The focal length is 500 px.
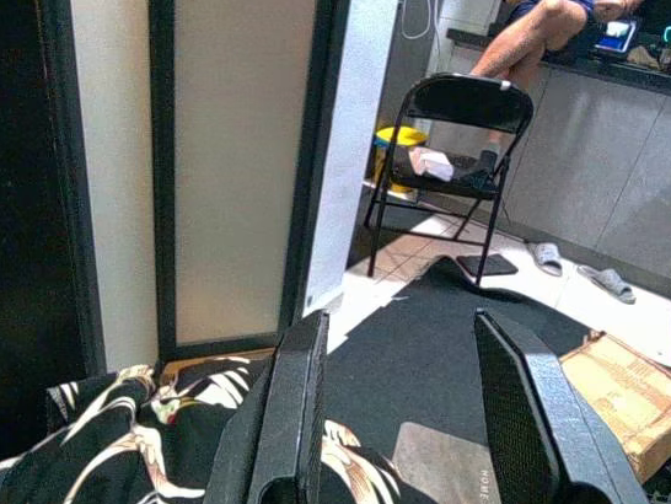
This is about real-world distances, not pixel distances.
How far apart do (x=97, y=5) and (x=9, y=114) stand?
0.492 m

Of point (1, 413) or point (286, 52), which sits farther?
point (286, 52)

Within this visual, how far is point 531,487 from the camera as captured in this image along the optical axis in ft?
0.245

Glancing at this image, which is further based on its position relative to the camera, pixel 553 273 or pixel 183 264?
pixel 553 273

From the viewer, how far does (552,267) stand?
1.900 meters

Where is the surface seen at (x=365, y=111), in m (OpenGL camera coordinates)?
(0.072, 0.332, -1.181)

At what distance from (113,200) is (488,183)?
1.170 meters

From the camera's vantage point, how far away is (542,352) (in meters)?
0.087

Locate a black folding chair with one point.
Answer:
(457,154)

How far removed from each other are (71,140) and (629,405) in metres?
1.110

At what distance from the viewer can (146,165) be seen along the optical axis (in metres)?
0.928

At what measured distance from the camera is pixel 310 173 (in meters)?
1.112

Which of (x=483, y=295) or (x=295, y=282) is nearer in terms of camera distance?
(x=295, y=282)

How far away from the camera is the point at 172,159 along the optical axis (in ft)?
3.153

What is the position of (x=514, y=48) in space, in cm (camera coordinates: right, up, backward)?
(55.1, 62.6, -152.3)

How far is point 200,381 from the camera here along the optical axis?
375mm

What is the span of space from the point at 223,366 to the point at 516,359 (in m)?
0.342

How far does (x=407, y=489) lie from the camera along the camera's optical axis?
30.9 centimetres
